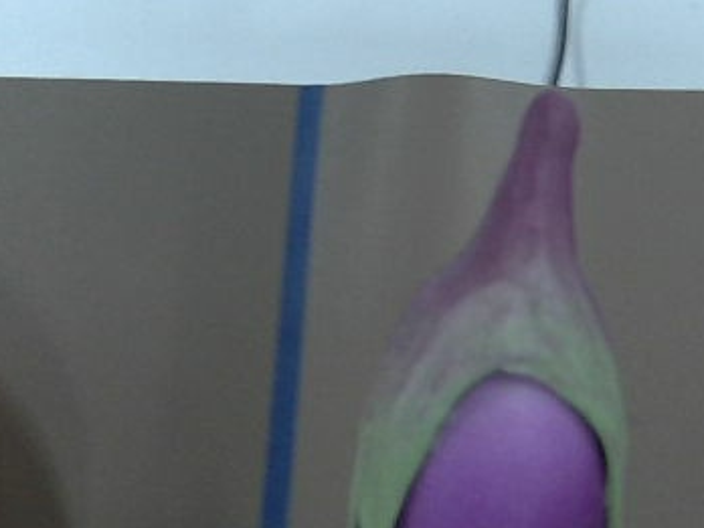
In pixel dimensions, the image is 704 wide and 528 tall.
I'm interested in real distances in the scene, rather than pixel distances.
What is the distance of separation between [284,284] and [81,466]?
0.098 metres

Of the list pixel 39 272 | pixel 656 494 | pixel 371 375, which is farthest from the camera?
pixel 39 272

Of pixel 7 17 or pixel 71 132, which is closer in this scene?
pixel 71 132

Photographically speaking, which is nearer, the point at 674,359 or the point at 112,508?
the point at 674,359

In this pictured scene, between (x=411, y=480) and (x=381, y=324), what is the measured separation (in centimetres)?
22.5

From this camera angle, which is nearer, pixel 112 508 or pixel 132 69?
pixel 112 508

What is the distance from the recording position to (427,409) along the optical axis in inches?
4.31

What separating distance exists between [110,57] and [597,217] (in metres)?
0.289

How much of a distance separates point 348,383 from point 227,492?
0.186 ft

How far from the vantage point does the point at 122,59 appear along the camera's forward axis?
49.7cm

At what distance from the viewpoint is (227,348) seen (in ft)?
1.124

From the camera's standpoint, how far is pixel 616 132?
335 millimetres

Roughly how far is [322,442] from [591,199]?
12.7 centimetres

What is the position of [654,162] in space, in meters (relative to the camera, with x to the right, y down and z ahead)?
(0.107, -0.036, 0.330)

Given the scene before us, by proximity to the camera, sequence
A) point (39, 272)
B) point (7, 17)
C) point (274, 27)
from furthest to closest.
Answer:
point (7, 17), point (274, 27), point (39, 272)

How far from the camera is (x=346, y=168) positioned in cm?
34.7

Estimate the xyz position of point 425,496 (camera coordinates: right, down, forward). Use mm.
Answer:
(8, 26, 106)

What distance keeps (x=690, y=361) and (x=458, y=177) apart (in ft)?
0.335

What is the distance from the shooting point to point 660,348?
0.316m

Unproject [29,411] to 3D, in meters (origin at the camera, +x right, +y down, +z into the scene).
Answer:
(-0.119, 0.055, 0.353)

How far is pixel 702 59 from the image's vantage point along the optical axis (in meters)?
0.431

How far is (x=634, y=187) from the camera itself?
12.96 inches

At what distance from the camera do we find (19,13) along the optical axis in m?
0.518
